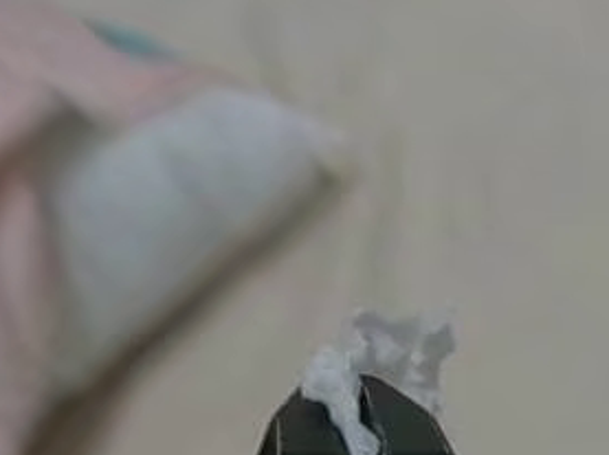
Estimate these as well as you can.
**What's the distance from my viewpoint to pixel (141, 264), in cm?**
40.1

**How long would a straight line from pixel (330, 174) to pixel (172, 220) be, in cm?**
8.7

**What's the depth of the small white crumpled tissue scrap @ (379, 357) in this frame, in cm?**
11.3

